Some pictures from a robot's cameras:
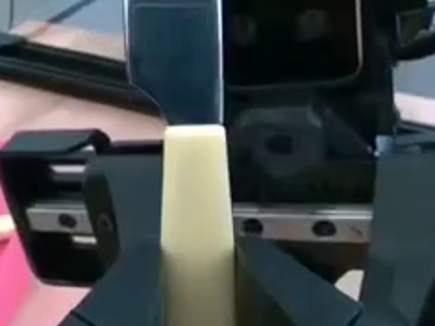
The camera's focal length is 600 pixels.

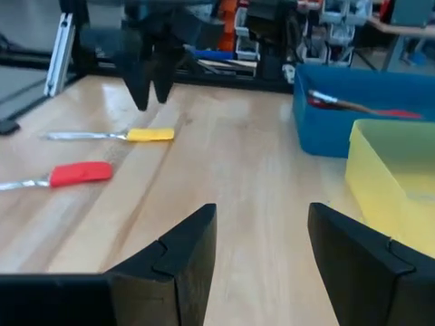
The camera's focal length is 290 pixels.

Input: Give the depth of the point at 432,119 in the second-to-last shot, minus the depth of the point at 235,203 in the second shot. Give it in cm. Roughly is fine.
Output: 34 cm
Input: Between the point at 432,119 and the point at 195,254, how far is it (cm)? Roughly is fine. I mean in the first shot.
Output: 59 cm
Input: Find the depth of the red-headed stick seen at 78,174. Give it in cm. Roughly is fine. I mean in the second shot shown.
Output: 32 cm
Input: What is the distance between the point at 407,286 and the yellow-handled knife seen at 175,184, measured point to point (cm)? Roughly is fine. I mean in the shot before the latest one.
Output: 6 cm
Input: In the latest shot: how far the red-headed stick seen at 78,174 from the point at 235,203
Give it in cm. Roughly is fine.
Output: 17 cm
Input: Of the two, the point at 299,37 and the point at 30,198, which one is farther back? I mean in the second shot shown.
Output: the point at 299,37
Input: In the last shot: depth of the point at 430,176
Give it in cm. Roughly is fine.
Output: 32 cm
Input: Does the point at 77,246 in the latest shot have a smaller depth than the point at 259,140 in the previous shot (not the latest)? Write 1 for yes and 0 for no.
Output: 0
